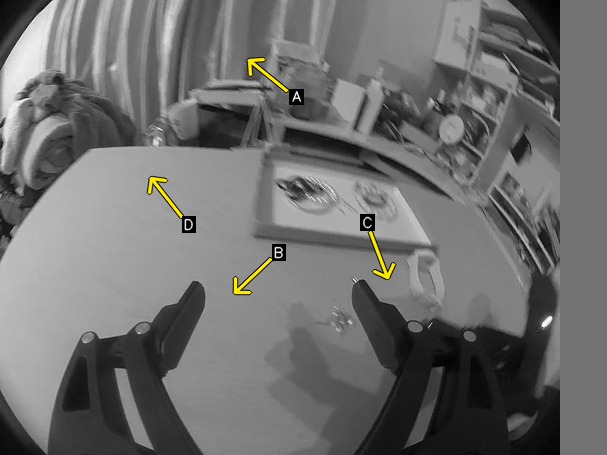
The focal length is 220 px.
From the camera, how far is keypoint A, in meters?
Approx. 0.750 m.
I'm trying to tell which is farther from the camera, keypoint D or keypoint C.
Keypoint D.
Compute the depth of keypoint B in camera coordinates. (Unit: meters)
Approx. 0.205 m.
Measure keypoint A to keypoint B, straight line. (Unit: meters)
Approx. 0.996 m.
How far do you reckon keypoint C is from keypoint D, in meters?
Approx. 0.390 m.
